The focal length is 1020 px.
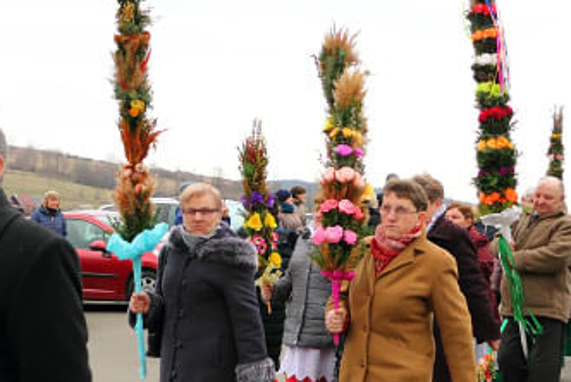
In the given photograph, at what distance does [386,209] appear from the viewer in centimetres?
524

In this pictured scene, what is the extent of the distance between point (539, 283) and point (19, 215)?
652cm

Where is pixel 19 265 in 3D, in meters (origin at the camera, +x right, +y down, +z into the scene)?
(-0.73, 0.21, 2.78)

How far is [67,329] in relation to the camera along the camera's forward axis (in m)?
2.77

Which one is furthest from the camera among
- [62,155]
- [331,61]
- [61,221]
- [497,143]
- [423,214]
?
[62,155]

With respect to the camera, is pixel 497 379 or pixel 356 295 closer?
pixel 356 295

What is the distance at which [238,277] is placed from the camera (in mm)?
5763

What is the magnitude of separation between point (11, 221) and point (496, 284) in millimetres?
8103

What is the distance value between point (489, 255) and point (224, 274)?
4.30 metres

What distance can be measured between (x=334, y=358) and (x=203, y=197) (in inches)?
86.7

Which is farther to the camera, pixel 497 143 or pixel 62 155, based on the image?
pixel 62 155

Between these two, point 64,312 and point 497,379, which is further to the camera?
point 497,379

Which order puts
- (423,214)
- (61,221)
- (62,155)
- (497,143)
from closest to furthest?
(423,214)
(497,143)
(61,221)
(62,155)

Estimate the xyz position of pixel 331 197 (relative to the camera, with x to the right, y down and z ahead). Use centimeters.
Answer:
(27, 4, 604)

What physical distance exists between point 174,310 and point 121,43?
1.61 m

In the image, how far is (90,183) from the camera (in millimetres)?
61736

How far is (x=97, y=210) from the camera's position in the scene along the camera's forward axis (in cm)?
2095

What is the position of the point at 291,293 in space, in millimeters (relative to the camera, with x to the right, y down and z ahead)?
(46, 792, 7816)

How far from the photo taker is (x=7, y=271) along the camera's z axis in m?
2.77

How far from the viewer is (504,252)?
8.97m

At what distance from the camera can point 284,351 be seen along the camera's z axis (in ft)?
25.3

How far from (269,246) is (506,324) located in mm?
2869

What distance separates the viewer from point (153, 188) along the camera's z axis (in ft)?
20.6
